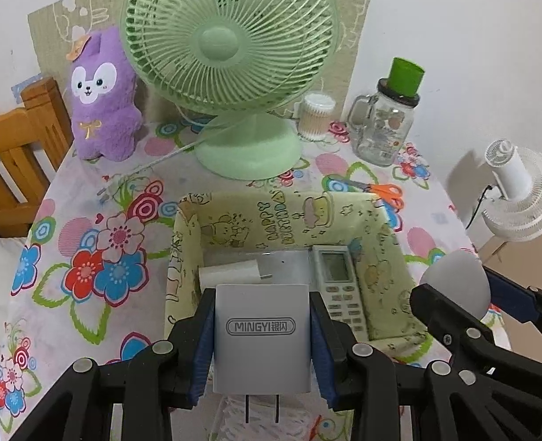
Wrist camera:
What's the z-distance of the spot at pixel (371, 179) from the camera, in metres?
0.426 m
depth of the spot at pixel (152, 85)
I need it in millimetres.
258 mm
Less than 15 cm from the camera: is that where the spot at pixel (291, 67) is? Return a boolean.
false
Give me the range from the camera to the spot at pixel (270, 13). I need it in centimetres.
17.7 cm
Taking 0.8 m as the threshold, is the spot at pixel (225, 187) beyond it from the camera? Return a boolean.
false
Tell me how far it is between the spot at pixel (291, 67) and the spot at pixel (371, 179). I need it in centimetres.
25.6 cm
